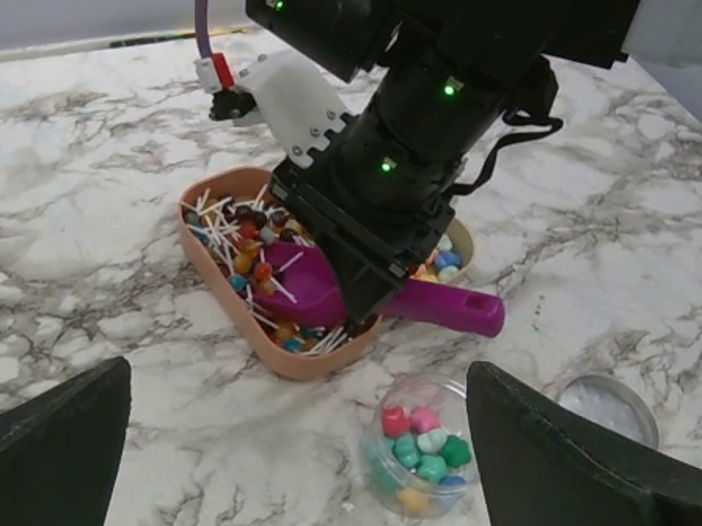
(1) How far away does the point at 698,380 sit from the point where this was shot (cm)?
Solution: around 54.3cm
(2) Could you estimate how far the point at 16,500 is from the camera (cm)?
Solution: around 9.0cm
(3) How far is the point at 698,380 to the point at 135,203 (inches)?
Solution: around 20.4in
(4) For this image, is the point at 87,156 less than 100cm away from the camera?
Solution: yep
